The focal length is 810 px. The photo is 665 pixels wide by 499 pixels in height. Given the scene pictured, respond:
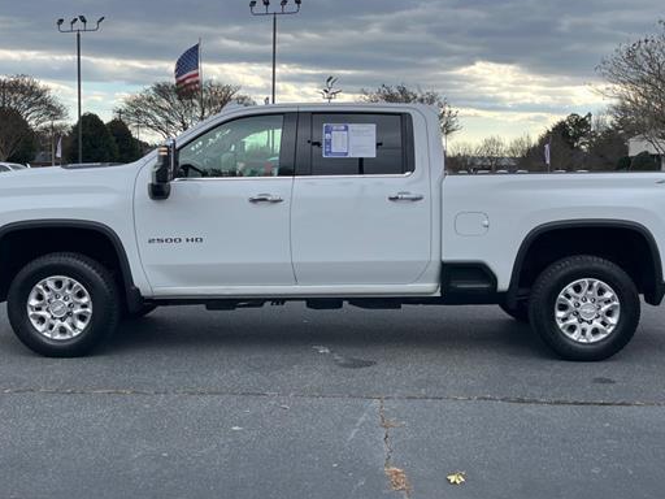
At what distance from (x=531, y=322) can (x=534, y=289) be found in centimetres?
27

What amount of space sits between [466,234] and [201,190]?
2074mm

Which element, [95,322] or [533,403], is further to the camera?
[95,322]

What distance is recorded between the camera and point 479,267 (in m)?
6.29

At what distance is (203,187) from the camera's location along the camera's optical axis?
630 cm

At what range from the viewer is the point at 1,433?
15.8 feet

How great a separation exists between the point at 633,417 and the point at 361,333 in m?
2.90

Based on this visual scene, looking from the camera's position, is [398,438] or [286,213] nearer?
[398,438]

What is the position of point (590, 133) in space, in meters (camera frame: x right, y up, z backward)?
(20.29, 9.15, -63.76)

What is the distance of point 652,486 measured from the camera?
4002 mm

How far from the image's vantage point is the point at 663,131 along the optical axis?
89.4 ft

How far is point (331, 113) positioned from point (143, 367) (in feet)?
8.11

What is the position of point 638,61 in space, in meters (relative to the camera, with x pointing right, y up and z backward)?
(9.78, 6.00, -25.90)

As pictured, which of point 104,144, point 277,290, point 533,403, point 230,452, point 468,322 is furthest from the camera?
point 104,144

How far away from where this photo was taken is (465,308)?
28.3 feet

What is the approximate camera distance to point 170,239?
20.6ft

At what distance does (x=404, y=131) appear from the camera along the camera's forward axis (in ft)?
21.1

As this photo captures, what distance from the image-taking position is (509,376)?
5975 mm

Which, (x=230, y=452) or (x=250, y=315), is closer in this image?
(x=230, y=452)

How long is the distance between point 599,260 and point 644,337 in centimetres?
142

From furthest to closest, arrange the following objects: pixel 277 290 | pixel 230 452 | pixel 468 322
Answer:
1. pixel 468 322
2. pixel 277 290
3. pixel 230 452

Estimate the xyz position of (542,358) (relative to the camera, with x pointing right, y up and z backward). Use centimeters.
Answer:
(169, -88, -652)

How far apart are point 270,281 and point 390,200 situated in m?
1.13
